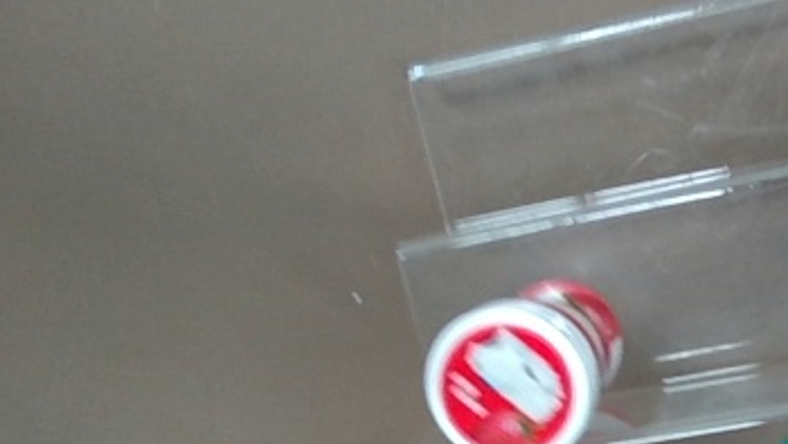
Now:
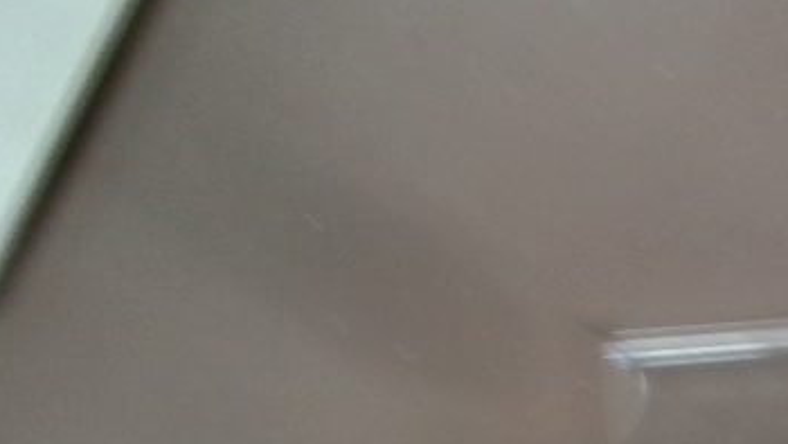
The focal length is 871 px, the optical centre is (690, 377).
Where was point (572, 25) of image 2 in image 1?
out of view
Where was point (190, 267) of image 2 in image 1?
[57, 58]
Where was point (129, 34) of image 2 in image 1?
out of view
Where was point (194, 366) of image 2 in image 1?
[73, 151]
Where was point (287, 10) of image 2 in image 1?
out of view
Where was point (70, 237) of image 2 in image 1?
out of view
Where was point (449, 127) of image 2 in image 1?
out of view
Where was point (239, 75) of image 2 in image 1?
out of view
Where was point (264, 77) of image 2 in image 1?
out of view
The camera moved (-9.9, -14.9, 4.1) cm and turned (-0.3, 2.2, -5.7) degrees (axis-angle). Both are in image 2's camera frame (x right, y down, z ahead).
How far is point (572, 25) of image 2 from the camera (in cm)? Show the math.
Same point in image 1: out of view, so can't triangulate
Depth ≈ 35.5 cm
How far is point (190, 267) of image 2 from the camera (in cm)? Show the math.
Same point in image 1: (57, 58)
Lens distortion: too large to triangulate
Depth ≈ 39.0 cm
